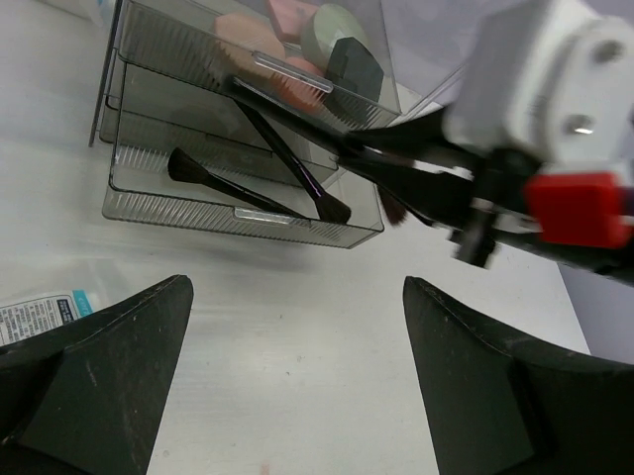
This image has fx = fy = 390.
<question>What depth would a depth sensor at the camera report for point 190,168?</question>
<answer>approximately 32.8 centimeters</answer>
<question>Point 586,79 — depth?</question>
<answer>approximately 14.1 centimeters</answer>
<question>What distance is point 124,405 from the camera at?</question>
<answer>approximately 9.8 centimeters</answer>
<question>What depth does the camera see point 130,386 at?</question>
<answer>approximately 10.1 centimeters</answer>
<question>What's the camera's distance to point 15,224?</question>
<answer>approximately 30.1 centimeters</answer>
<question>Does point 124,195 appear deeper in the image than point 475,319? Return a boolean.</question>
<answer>true</answer>
